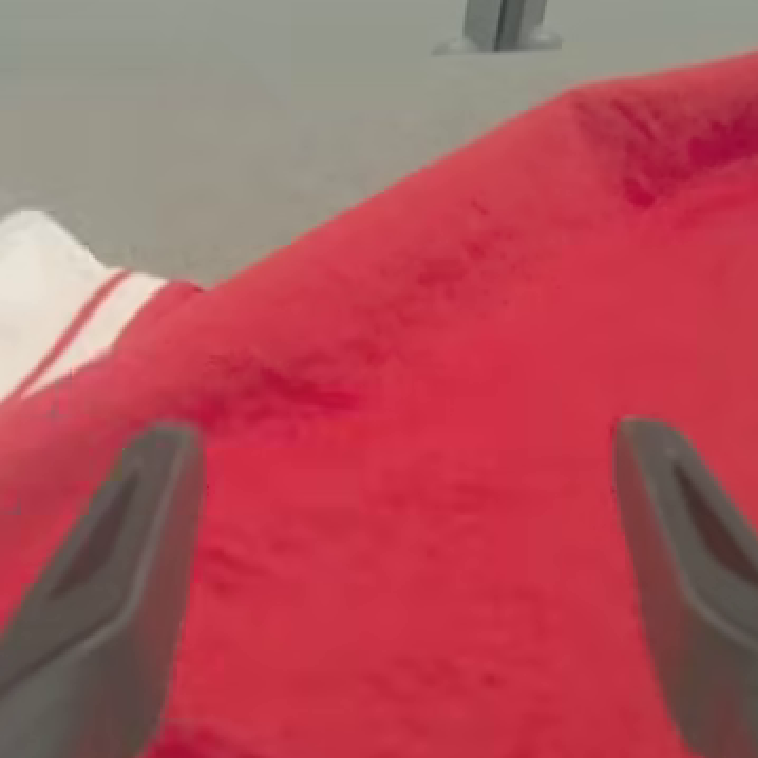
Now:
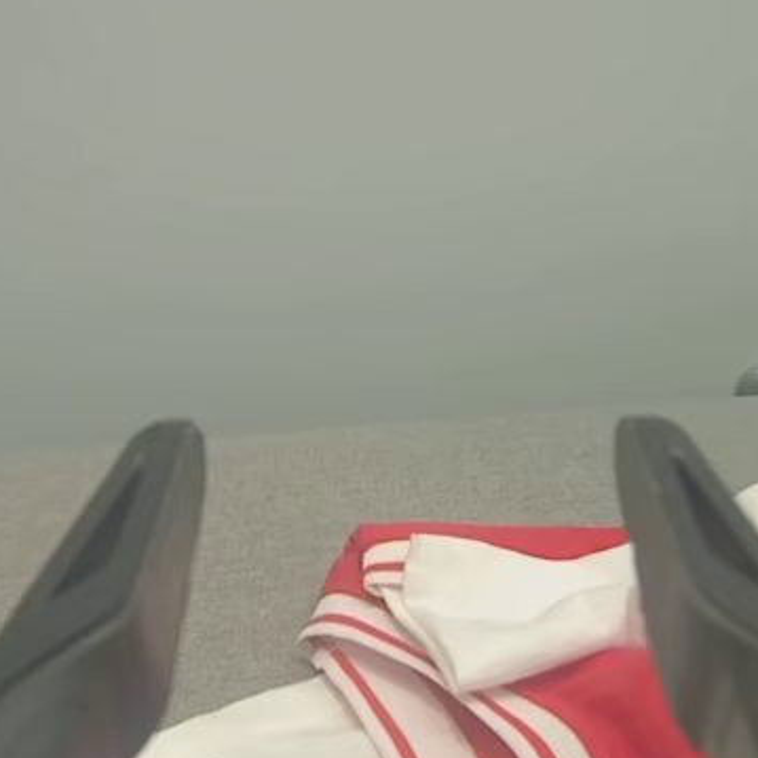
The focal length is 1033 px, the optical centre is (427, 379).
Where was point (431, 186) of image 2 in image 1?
out of view
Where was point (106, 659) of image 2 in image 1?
on the gripper
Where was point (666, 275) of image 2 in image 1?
out of view
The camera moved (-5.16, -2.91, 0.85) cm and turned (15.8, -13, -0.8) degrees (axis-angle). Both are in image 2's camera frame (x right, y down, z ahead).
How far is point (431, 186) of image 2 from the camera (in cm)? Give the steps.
Same point in image 1: out of view, so can't triangulate
Estimated depth: about 69.1 cm
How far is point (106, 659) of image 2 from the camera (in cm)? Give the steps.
Same point in image 1: it moves with the camera, so can't triangulate
Estimated depth: about 7.8 cm
